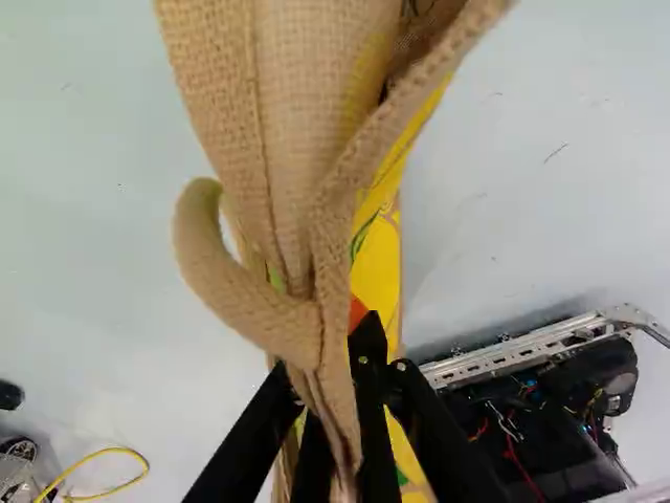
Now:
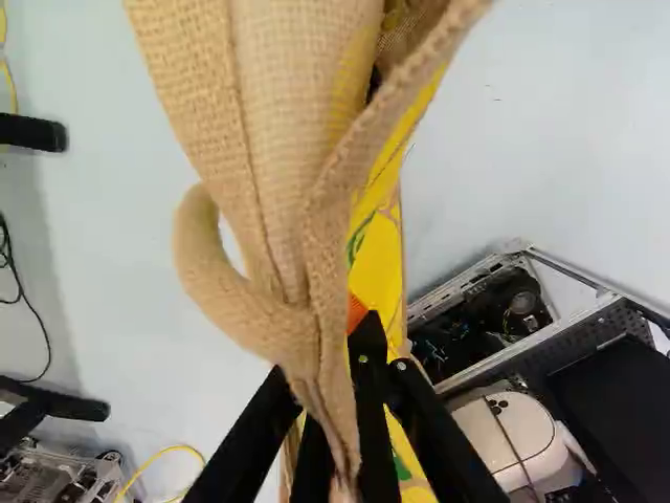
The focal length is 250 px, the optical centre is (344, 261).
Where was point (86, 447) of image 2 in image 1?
out of view
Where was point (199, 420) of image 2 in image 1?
[148, 427]
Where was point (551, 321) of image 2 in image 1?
[630, 405]
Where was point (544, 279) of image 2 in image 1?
hidden
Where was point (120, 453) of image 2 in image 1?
[34, 442]
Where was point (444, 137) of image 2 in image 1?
[600, 151]
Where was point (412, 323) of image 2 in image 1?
[476, 377]
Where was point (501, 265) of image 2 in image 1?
[606, 332]
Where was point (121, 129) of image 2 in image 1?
out of view
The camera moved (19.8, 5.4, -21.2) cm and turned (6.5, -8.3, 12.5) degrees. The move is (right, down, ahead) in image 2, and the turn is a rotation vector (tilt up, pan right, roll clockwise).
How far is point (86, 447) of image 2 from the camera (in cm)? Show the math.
In image 1: out of view, so can't triangulate
Depth by eye ≈ 93.5 cm
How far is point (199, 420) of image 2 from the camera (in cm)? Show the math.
In image 1: (148, 427)
Lens distortion: small
Corrected for the turn = (148, 427) rotated by (-6.5, 8.3, -12.5) degrees = (228, 490)
Disparity in y = 490 - 420 = 70 px
Pixels from centre = 490 - 261 = 229 px
Depth = (focal length * move down - pixels from centre * move ahead) / disparity = (250 * 5.4 - 229 * (-21.2)) / 70 = (1350 - (-4854.8)) / 70 = 6204.8 / 70 = 88.6 cm
